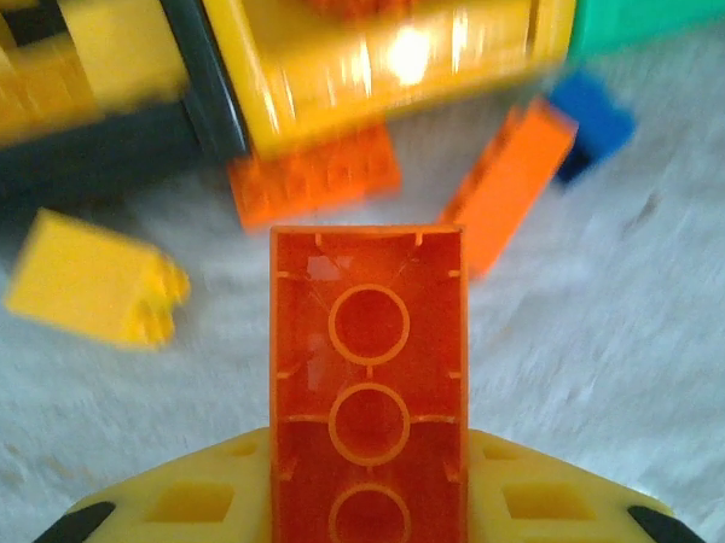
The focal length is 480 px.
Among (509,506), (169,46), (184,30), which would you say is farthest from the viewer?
(169,46)

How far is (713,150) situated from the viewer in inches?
8.03

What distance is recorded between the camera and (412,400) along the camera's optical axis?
0.076m

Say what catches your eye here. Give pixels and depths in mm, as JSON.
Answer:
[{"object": "orange brick", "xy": [369, 387], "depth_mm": 73}, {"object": "yellow-orange bin", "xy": [332, 98], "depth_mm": 158}]

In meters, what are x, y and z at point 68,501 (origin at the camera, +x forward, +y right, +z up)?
(0.162, -0.103, -0.080)

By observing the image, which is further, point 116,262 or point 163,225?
point 163,225

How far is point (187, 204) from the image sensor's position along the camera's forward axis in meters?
0.186

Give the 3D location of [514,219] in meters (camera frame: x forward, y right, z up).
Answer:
(0.167, 0.053, 0.018)

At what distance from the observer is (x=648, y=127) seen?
204mm

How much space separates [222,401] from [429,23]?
0.149m

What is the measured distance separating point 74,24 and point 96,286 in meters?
0.091

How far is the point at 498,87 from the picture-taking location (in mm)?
204

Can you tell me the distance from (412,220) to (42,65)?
146 mm

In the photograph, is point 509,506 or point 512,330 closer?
point 509,506

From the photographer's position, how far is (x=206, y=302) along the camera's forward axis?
0.179 m

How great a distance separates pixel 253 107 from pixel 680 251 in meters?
0.177

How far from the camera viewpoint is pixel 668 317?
188 mm

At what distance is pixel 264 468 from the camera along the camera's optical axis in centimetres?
7.2
